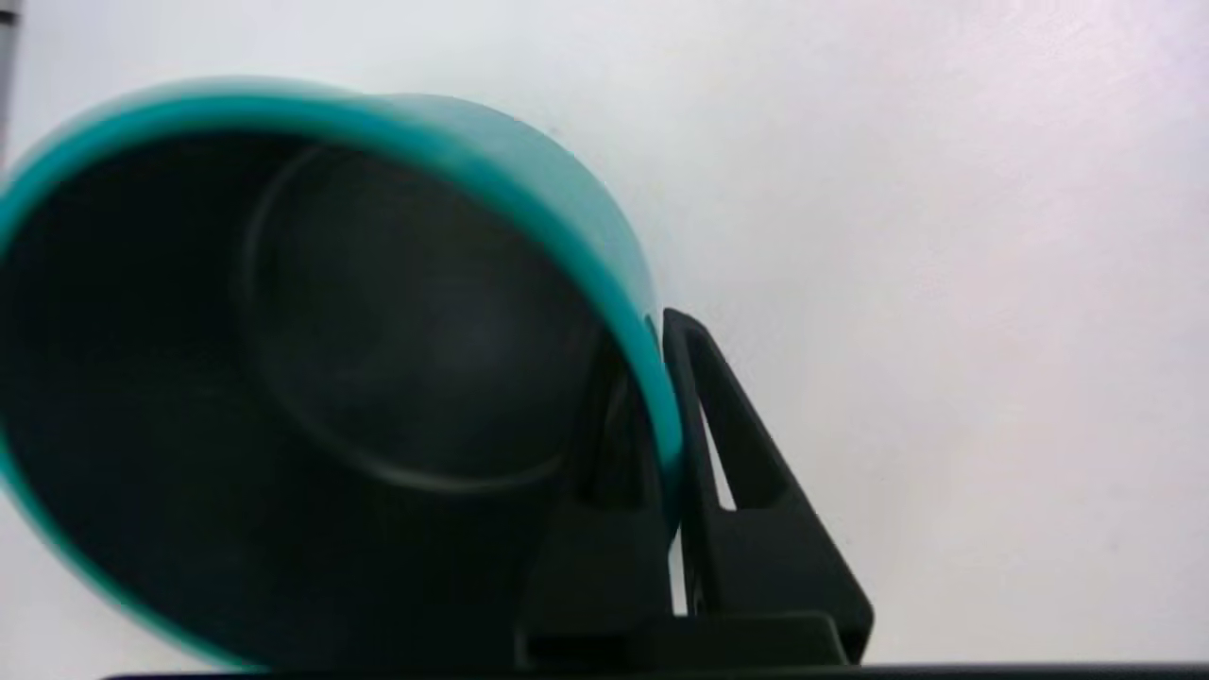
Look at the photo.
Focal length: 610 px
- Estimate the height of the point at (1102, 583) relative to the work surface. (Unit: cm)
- 0.0 cm
